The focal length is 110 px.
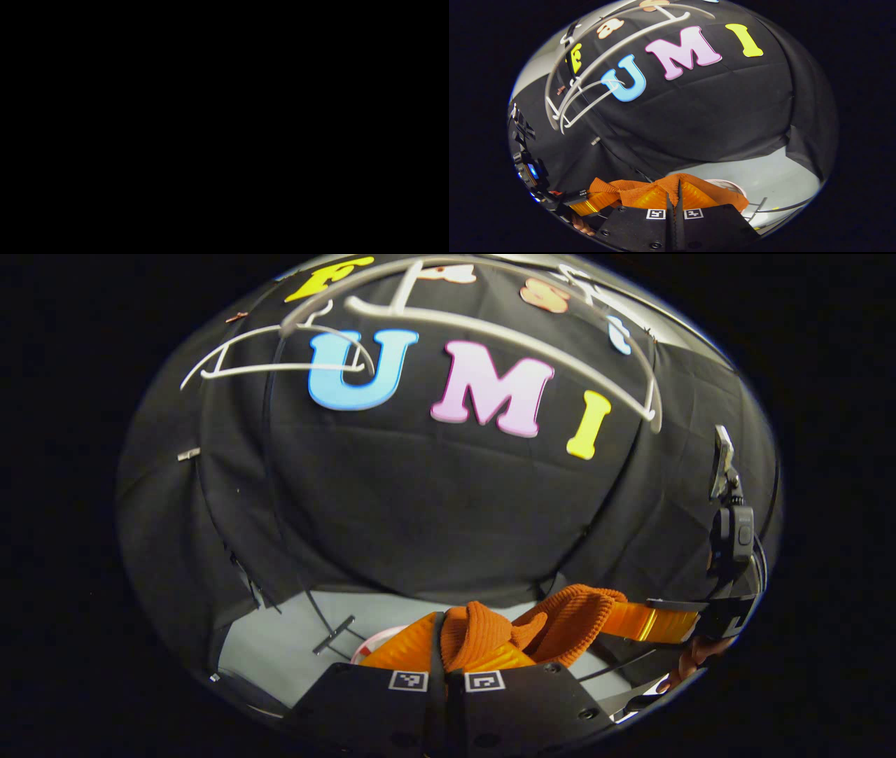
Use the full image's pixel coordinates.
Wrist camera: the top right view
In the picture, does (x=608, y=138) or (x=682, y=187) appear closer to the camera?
(x=682, y=187)

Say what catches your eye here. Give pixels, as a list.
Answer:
- jacket (724, 199)
- grey floor (774, 178)
- hamper (733, 185)

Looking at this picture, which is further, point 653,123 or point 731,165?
point 731,165

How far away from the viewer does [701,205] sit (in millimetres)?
76

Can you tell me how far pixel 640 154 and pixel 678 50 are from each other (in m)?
0.979

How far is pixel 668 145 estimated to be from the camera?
922 millimetres

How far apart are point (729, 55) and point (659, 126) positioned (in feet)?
2.282

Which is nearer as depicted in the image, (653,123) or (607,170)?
(653,123)

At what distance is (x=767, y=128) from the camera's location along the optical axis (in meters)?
0.661

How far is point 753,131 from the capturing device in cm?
69.6

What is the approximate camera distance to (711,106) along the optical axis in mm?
621

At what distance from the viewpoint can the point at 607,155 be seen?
3.172ft

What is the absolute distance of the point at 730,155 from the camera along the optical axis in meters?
0.954

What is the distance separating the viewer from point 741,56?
0.393 m

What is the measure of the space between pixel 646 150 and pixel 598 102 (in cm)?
61.7

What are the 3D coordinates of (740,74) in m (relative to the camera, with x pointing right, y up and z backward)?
(0.370, 0.335, -0.461)

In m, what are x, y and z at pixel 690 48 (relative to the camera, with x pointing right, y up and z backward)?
(0.087, 0.457, -0.418)

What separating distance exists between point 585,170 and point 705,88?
1.325m
